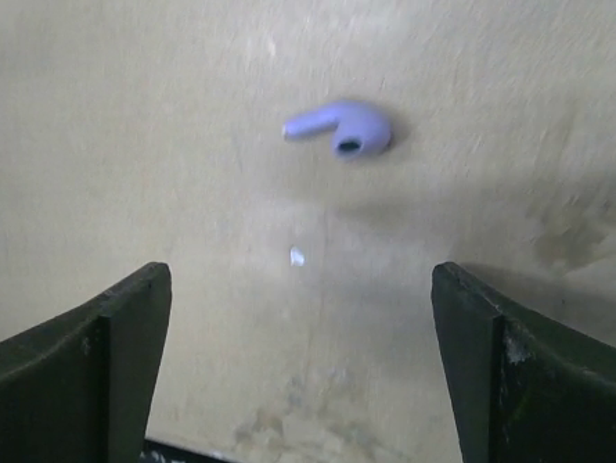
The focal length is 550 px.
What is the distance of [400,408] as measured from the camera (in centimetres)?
18.0

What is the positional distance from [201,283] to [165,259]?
18mm

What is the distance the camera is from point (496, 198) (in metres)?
0.14

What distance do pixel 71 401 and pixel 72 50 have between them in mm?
145

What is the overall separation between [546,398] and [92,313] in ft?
0.27

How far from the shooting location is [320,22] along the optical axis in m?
0.14

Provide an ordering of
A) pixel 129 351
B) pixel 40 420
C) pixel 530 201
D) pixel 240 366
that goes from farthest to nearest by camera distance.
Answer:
pixel 240 366, pixel 530 201, pixel 129 351, pixel 40 420

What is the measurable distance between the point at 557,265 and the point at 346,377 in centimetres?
8.0

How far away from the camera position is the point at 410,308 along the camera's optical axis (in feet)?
0.54

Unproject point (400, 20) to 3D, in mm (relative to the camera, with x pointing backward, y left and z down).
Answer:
(-135, -23, -53)

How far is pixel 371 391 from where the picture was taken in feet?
0.60

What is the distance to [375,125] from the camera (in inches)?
5.53

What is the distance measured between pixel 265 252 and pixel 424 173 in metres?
0.06

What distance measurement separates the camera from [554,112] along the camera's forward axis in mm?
127

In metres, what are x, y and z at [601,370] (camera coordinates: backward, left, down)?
(-0.077, -0.042, 0.020)

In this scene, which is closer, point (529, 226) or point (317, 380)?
point (529, 226)

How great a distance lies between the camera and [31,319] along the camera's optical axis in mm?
268

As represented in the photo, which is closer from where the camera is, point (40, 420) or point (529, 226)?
point (40, 420)

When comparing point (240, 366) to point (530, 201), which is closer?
point (530, 201)

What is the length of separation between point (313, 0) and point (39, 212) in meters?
0.16

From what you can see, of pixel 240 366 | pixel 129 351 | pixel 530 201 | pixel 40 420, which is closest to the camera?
pixel 40 420

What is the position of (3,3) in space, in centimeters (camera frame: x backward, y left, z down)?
(-19.8, 11.4, -8.5)

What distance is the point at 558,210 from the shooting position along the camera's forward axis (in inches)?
5.29
